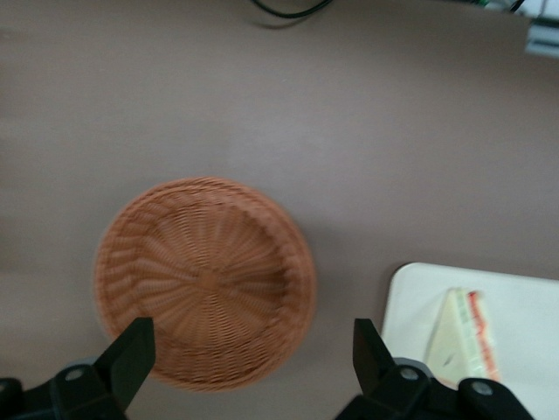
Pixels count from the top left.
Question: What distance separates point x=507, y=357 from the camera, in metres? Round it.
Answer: approx. 0.52 metres

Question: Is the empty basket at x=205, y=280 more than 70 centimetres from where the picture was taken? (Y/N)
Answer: N

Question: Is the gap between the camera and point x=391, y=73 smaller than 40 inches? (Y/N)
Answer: Y

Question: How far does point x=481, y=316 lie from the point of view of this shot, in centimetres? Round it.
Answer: approx. 50 centimetres

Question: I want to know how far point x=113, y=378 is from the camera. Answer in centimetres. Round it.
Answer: approx. 11 centimetres

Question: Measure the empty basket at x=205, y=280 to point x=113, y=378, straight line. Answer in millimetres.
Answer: approx. 383 millimetres

